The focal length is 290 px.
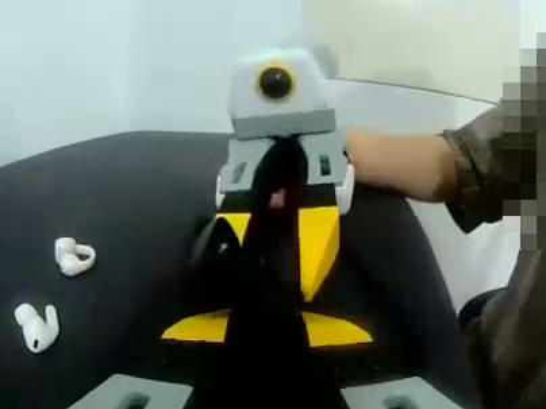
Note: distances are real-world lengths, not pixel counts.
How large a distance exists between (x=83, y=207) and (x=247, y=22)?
58.1cm

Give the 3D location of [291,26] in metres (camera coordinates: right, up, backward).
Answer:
(0.045, 0.414, -0.573)

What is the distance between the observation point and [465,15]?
1.517ft

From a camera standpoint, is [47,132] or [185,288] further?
[47,132]

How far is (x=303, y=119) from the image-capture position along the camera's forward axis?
0.196m

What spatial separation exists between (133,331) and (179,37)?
2.438 feet

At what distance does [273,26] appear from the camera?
581 millimetres

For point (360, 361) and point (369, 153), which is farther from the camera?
point (369, 153)

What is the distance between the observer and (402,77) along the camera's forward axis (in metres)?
0.571

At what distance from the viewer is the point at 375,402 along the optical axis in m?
0.053

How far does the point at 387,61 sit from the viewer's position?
56.3cm

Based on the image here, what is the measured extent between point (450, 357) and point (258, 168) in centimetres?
15.7

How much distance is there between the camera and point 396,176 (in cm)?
28.3

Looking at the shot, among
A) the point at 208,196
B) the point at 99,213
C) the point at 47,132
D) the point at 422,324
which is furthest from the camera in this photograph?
the point at 47,132

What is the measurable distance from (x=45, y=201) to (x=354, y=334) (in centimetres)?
31.6

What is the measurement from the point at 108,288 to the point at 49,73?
0.625 metres

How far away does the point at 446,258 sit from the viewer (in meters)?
0.696

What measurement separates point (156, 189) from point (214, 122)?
1.498ft

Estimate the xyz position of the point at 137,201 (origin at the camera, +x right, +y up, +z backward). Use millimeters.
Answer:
(-132, 1, -258)

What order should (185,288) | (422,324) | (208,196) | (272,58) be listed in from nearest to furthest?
1. (422,324)
2. (185,288)
3. (272,58)
4. (208,196)

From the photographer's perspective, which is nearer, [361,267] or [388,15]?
[361,267]

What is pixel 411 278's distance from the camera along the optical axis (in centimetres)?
15.7

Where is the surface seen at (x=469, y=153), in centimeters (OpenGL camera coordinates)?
(21.7, 5.1, -25.7)
